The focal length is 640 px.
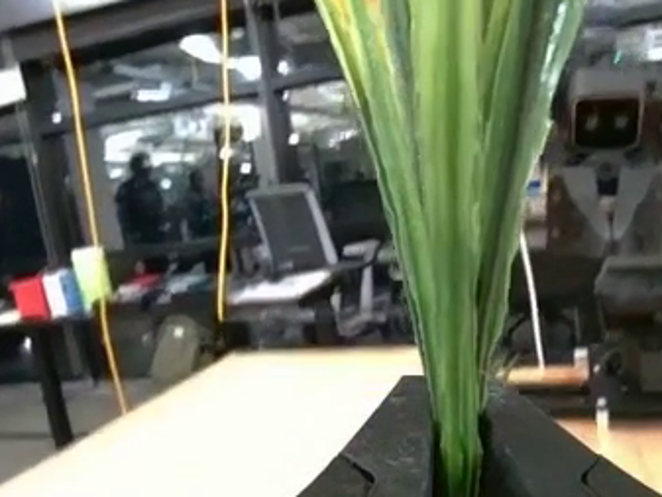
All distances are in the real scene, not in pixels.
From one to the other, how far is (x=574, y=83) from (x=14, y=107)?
154.49 inches

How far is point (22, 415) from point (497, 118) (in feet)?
13.491

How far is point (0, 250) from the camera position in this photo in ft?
12.670

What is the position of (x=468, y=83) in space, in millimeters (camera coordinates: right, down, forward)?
(17, -20, 79)

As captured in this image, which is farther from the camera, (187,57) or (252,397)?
(187,57)

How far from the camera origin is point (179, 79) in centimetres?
372.9

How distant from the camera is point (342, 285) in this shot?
2462 mm

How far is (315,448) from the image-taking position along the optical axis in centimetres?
31.3

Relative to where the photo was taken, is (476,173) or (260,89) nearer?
(476,173)

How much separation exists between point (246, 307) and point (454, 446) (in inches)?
76.41

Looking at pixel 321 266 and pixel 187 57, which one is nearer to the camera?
pixel 321 266

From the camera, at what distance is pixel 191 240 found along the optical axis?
379.1cm

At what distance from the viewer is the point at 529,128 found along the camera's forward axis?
3.23 inches

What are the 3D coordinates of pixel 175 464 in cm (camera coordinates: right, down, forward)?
(-7.8, 11.0, 31.9)

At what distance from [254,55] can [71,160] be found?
1226mm

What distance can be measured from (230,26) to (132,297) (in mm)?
1966

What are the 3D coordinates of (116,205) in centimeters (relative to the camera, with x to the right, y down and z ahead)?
(-126.1, -25.0, 386.3)

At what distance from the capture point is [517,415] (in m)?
0.084

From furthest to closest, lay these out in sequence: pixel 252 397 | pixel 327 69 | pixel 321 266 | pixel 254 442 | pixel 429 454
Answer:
pixel 327 69 > pixel 321 266 > pixel 252 397 > pixel 254 442 > pixel 429 454

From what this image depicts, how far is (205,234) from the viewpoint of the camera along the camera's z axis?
3.761 meters

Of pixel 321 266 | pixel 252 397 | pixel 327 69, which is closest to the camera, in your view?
pixel 252 397

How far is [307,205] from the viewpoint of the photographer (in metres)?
3.034

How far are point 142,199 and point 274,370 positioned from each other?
354.9 centimetres
